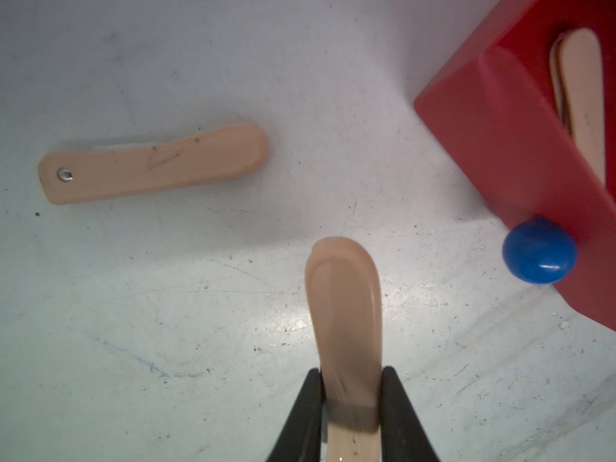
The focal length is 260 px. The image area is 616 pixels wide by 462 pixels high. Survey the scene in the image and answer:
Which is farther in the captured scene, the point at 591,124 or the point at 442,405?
the point at 442,405

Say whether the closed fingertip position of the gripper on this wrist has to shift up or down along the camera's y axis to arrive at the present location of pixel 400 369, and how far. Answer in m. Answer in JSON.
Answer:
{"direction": "down", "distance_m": 0.040}

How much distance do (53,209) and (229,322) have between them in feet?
0.320

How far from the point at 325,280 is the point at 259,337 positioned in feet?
0.329

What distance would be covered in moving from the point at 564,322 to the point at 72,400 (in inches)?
13.00

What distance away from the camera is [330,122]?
0.137 metres

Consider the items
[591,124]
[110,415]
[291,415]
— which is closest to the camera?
[291,415]

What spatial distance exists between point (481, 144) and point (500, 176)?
0.020 meters

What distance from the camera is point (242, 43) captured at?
0.128m

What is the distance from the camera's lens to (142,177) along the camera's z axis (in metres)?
0.130

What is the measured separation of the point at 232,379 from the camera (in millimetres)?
166

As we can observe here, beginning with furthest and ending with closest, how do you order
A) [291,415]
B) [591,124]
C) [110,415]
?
[110,415] > [591,124] > [291,415]

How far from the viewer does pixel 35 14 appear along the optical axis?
12.4 centimetres

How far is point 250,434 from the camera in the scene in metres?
0.176

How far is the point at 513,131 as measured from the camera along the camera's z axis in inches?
3.62

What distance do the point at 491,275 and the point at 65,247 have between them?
0.245 m

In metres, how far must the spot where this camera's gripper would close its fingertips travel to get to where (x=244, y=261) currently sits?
0.081

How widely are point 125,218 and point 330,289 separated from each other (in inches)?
4.68

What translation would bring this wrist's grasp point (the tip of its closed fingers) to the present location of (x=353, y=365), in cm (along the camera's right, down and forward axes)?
(0.2, -1.1, -1.3)

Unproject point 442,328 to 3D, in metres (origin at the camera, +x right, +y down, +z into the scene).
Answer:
(0.093, 0.063, 0.169)

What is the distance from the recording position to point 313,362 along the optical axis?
0.168 m

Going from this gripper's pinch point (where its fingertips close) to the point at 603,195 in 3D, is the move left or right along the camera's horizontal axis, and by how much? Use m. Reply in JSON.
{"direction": "right", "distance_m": 0.094}

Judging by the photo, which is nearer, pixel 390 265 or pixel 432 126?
pixel 432 126

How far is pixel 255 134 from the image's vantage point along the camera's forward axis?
12.7 cm

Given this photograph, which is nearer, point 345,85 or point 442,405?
point 345,85

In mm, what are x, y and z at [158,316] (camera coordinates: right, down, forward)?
(-81, 44, 155)

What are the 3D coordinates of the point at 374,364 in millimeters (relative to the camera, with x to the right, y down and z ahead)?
(21, 39, 80)
